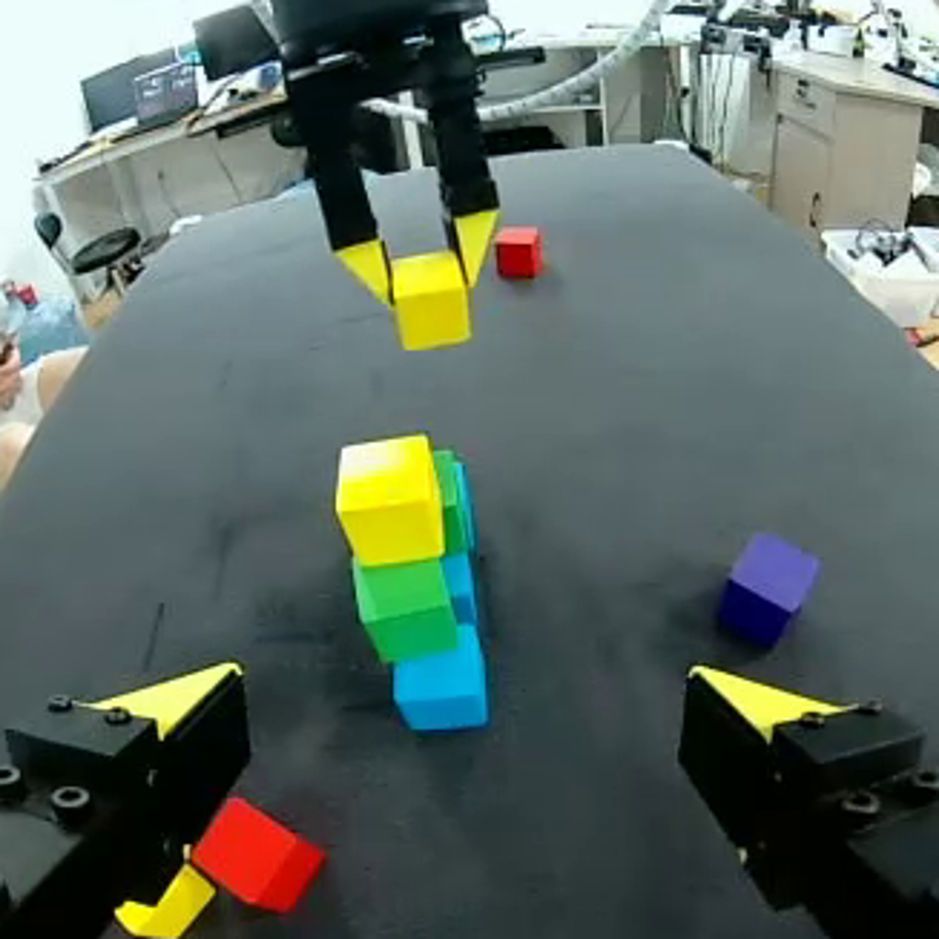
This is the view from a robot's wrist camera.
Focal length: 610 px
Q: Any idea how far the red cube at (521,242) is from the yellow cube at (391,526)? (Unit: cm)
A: 32.4 cm
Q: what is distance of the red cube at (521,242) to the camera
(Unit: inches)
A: 17.5 in
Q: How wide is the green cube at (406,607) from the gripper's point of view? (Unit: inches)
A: 1.2 in
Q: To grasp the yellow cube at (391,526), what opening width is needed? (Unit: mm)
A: 32 mm
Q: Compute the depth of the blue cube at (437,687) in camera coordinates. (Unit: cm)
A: 20.2 cm
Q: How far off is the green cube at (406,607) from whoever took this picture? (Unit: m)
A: 0.194 m
